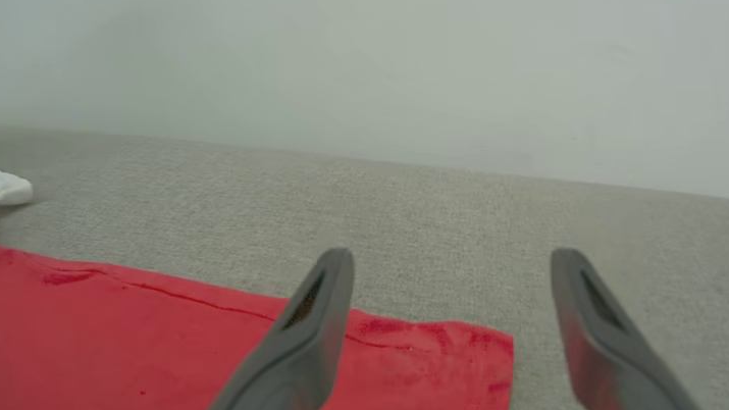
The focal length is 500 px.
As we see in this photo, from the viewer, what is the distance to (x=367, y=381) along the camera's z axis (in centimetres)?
20.4

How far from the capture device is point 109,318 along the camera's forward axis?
0.243 meters

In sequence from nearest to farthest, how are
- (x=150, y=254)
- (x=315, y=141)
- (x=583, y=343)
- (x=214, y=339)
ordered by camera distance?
(x=583, y=343), (x=214, y=339), (x=150, y=254), (x=315, y=141)

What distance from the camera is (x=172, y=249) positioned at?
292mm

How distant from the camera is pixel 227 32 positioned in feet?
1.876

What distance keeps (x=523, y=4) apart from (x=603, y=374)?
0.479 m

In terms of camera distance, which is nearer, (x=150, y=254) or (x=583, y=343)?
(x=583, y=343)

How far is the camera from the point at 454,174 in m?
0.386

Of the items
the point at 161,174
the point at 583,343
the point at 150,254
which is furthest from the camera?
the point at 161,174

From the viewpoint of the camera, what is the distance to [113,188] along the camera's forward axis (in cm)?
36.0

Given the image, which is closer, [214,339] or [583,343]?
[583,343]

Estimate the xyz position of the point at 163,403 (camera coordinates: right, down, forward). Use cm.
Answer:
(-7.7, 7.7, 20.2)

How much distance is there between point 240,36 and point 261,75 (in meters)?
0.045

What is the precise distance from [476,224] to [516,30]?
0.898ft

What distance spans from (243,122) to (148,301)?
39.8cm

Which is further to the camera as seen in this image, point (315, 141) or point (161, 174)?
point (315, 141)

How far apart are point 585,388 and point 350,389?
0.453ft

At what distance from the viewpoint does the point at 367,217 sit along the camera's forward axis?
0.320 m

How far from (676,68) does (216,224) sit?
45.3 centimetres

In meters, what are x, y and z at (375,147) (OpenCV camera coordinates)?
(0.014, -0.067, 0.592)

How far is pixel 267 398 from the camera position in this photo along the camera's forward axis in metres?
0.077

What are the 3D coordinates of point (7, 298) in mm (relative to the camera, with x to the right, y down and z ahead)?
(-168, 45, 259)

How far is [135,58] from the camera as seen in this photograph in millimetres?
615
